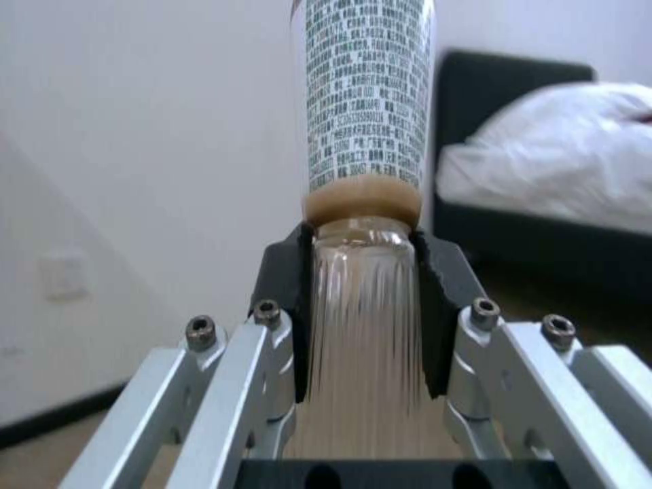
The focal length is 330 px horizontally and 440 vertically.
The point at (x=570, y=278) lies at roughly 102.0cm from the camera.
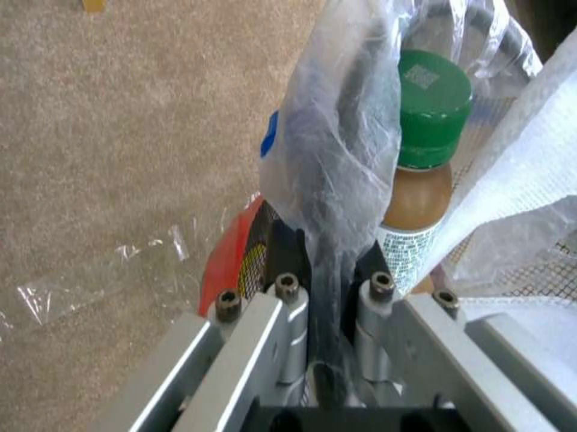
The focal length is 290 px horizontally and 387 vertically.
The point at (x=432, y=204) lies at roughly 15.1cm from the camera.
